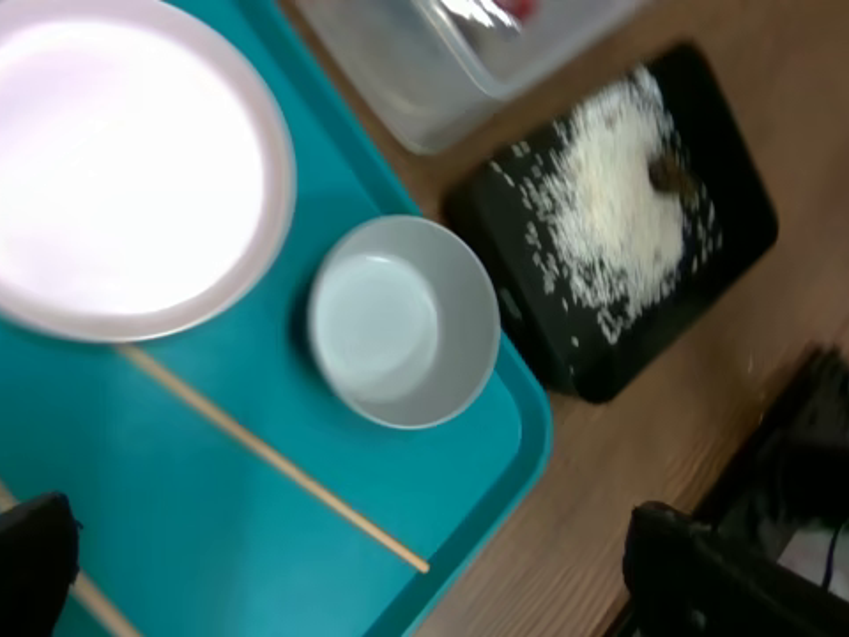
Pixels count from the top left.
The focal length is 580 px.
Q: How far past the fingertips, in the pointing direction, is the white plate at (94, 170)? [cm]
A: 23.7 centimeters.
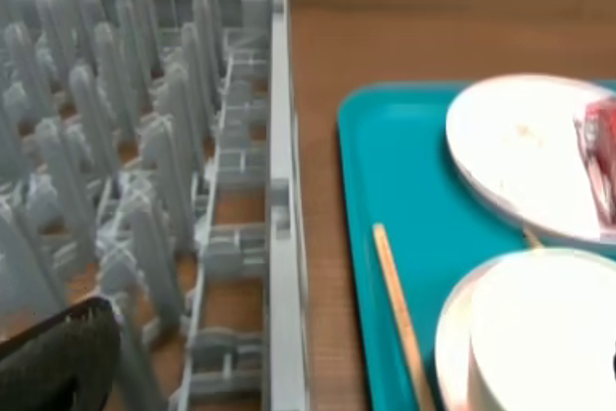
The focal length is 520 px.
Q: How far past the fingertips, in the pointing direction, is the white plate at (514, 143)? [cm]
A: 28.9 centimeters.
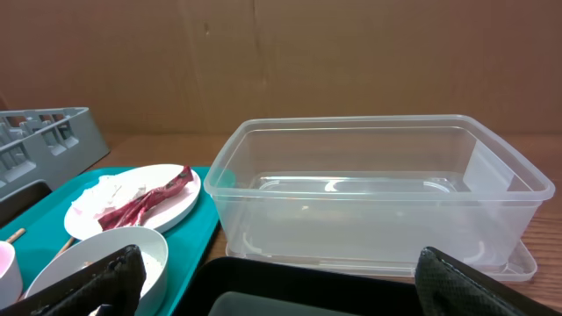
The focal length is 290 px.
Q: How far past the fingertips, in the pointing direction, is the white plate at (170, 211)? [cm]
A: 26.5 centimeters.
